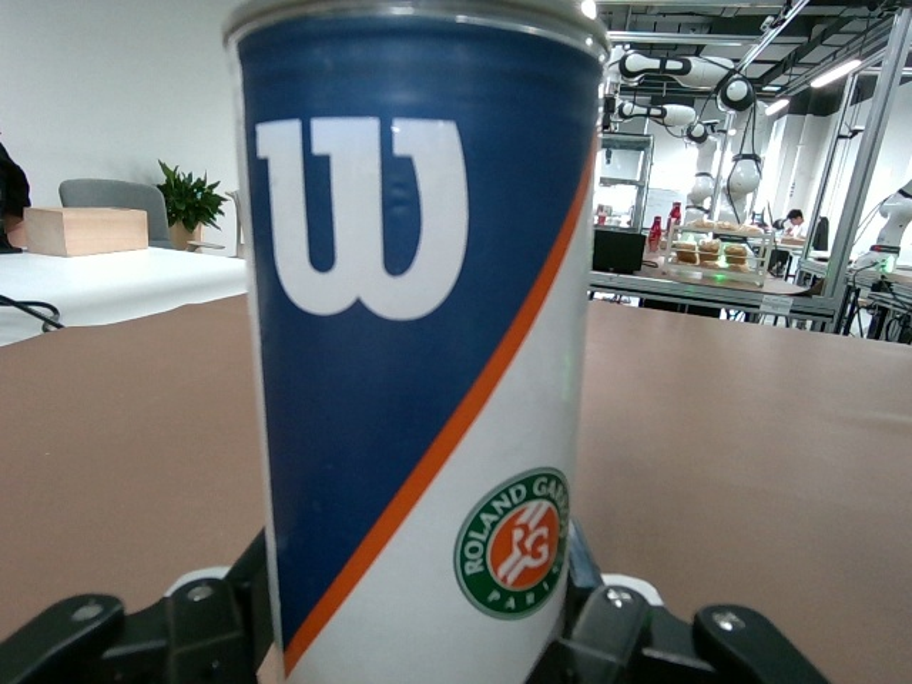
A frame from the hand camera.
Are my fingertips within 6.9 centimeters of the can at x=416, y=134?

no

